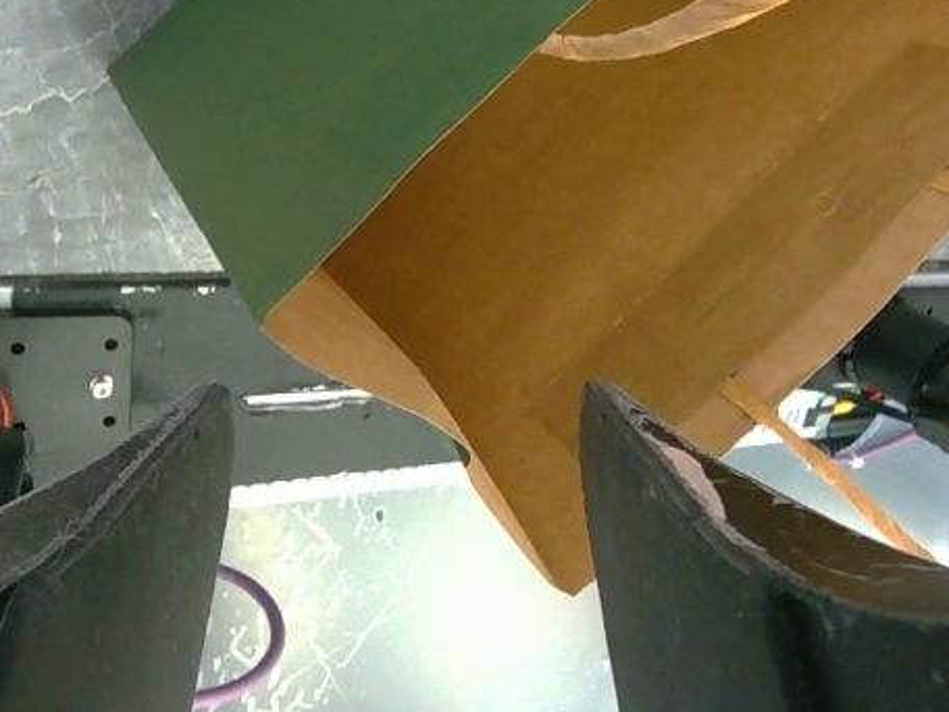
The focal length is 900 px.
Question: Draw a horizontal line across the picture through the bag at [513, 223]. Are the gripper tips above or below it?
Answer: below

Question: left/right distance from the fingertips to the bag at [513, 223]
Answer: right 3.6 cm

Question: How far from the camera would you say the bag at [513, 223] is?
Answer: about 30.1 cm

